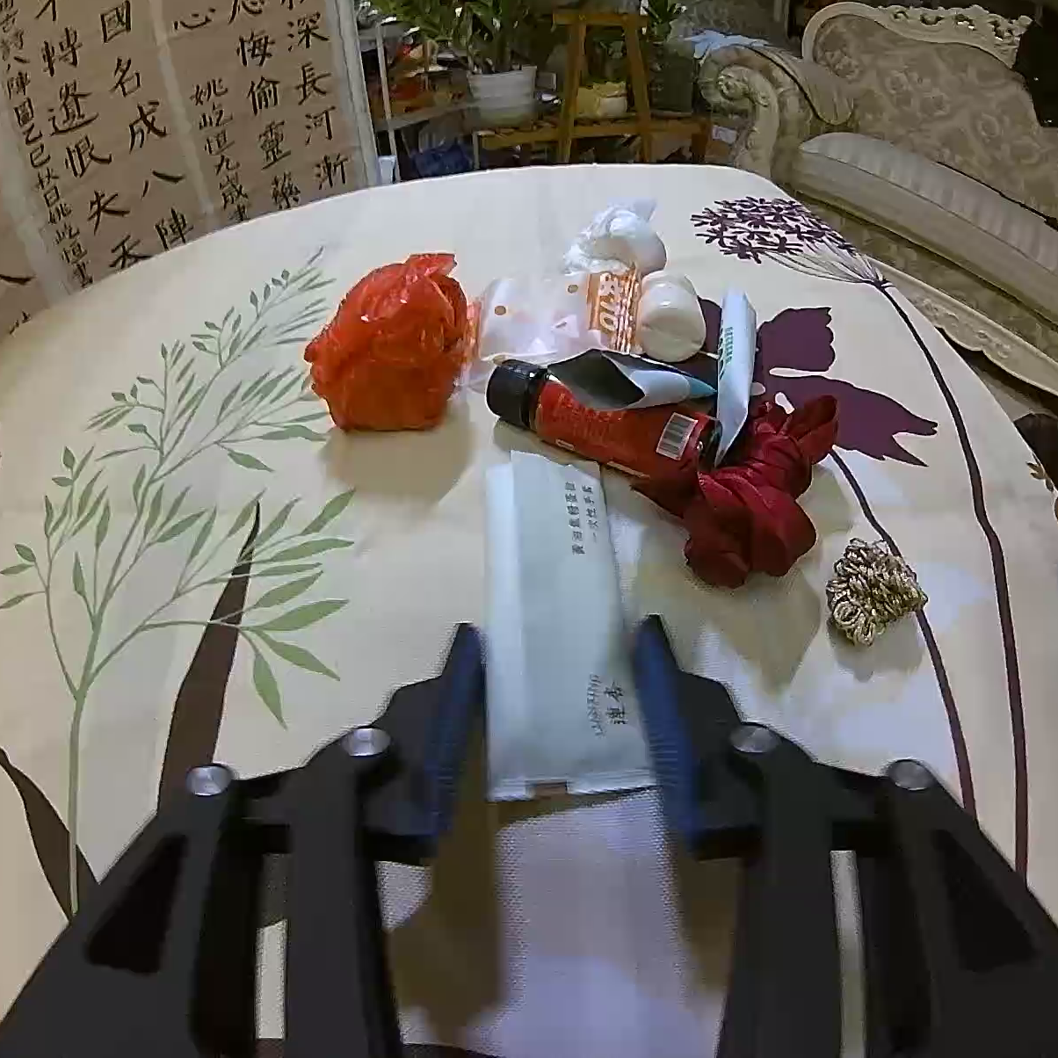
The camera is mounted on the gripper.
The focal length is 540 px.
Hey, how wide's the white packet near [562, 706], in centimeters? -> Somewhere near 3.2 centimeters.
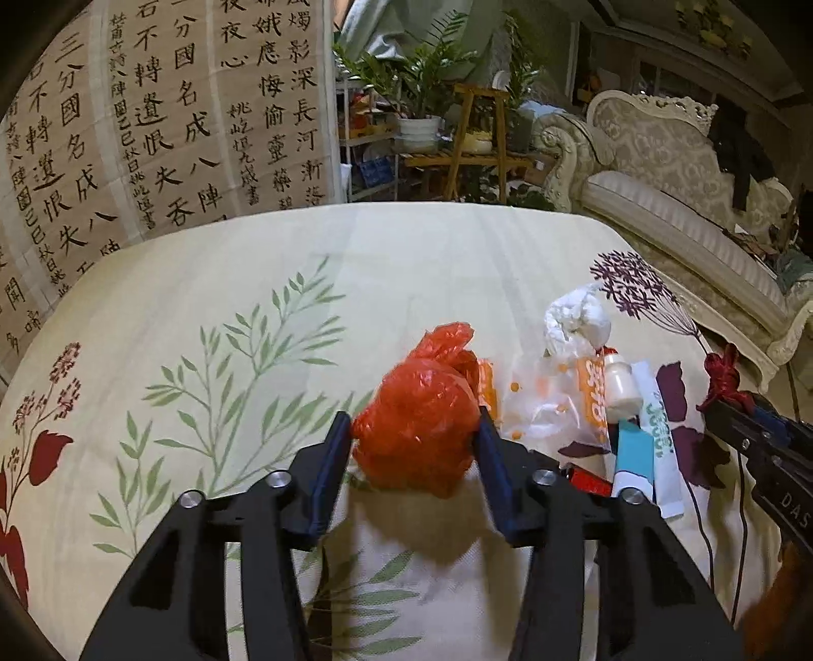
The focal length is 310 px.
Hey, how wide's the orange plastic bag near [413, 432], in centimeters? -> Somewhere near 3.7 centimeters.
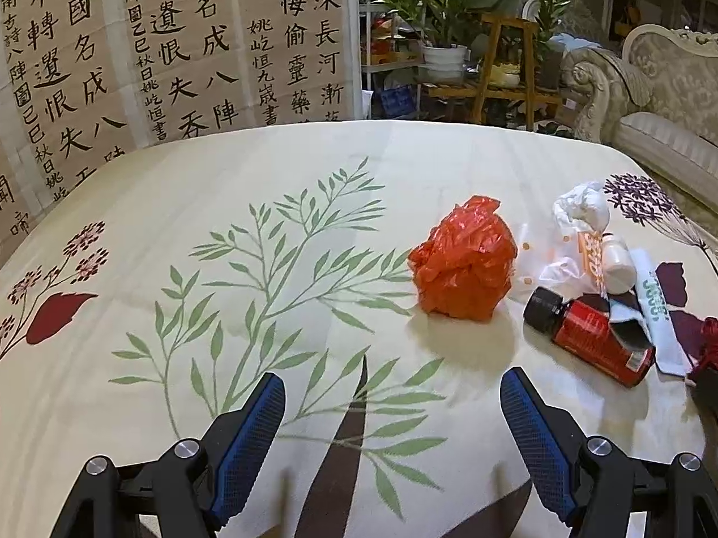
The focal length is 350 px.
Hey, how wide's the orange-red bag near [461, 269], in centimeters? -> Somewhere near 4.5 centimeters.
